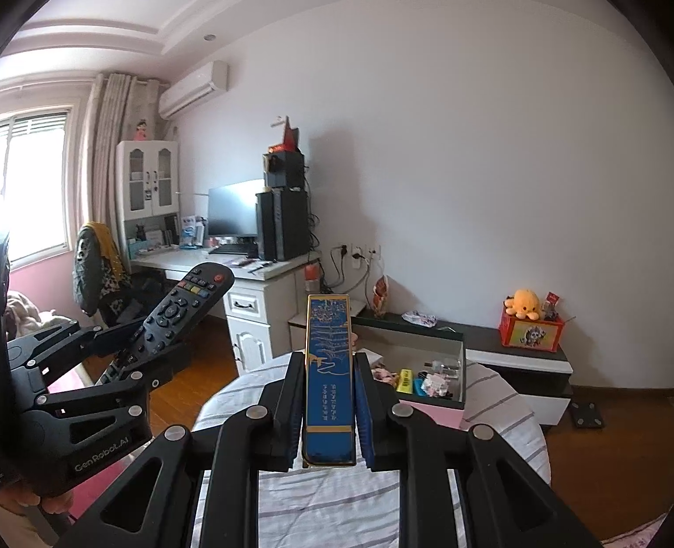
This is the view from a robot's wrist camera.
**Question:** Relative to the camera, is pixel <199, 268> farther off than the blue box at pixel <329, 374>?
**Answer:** yes

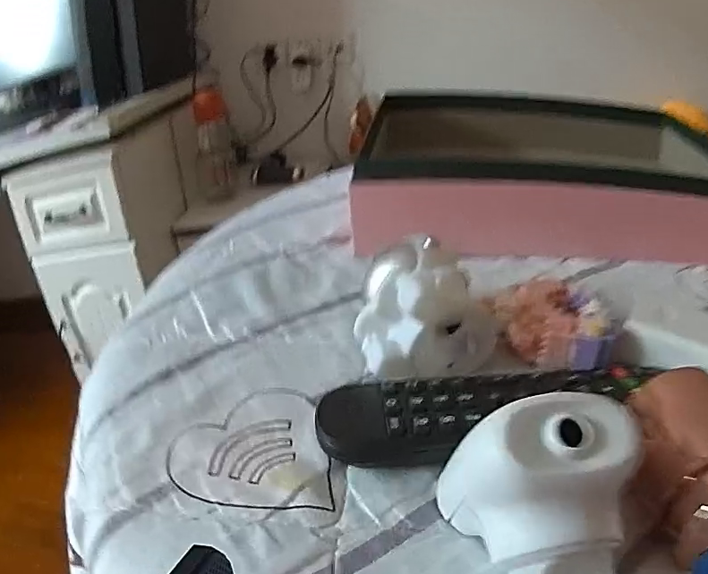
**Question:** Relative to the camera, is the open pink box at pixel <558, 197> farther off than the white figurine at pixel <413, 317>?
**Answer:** yes

